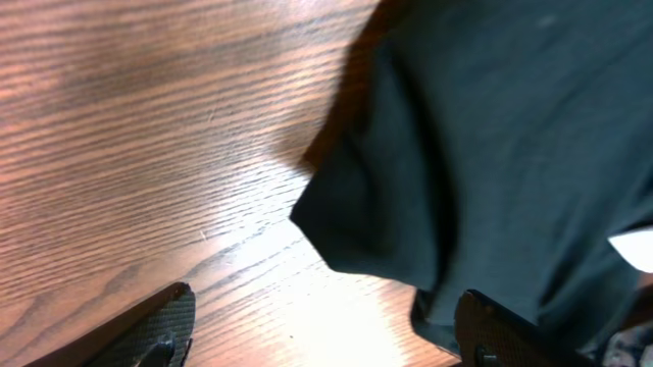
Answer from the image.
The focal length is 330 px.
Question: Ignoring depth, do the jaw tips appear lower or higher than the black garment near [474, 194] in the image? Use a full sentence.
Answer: The jaw tips are lower in the image.

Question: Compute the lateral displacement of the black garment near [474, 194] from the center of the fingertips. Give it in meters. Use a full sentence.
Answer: The lateral offset of the black garment near [474, 194] from the gripper fingertips is 0.072 meters to the right.

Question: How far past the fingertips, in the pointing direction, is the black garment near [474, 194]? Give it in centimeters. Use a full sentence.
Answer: Along the gripper's pointing direction, the black garment near [474, 194] lies ahead of the fingertips by 7.1 centimeters.

